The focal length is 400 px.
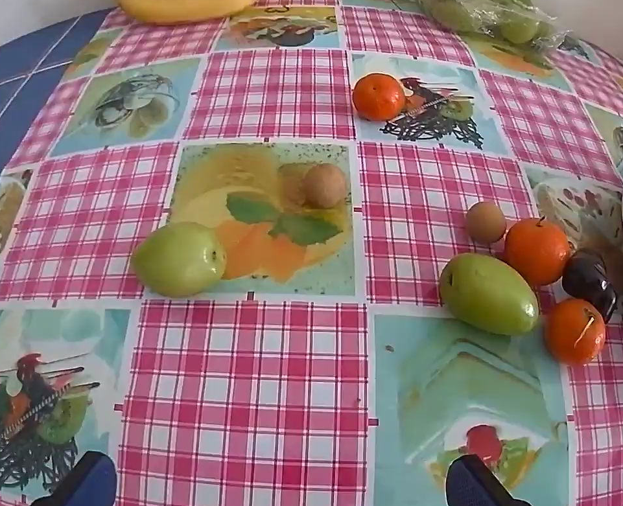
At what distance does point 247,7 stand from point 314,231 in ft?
1.047

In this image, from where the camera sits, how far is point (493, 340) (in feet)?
0.658

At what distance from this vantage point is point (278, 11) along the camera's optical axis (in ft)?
1.293

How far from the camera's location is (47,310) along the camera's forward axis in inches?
8.06

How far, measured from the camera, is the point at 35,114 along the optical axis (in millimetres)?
316

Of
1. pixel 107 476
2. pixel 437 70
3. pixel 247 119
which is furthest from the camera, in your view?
pixel 437 70

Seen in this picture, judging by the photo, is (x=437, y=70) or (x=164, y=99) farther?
(x=437, y=70)

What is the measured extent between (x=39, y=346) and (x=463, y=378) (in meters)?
0.243

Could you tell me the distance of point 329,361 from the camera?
193mm

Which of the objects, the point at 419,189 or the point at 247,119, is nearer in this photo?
the point at 419,189

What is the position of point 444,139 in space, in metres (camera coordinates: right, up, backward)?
(0.099, 0.088, -0.281)

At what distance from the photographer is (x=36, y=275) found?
0.716ft

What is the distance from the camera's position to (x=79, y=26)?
427 mm

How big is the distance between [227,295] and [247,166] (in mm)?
95

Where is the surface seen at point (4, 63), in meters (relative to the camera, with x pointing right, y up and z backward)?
(-0.423, 0.310, -0.406)

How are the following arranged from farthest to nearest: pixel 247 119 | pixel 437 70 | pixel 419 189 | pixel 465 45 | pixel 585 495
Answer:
pixel 465 45, pixel 437 70, pixel 247 119, pixel 419 189, pixel 585 495

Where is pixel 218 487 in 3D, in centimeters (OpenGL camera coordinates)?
(-4.3, -10.8, -15.8)

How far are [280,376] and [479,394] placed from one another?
104 millimetres

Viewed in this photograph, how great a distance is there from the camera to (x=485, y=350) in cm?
19.7

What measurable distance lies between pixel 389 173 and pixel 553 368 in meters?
0.159

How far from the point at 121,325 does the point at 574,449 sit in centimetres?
26.6

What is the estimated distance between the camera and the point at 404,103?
302 mm

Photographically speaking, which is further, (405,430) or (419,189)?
(419,189)
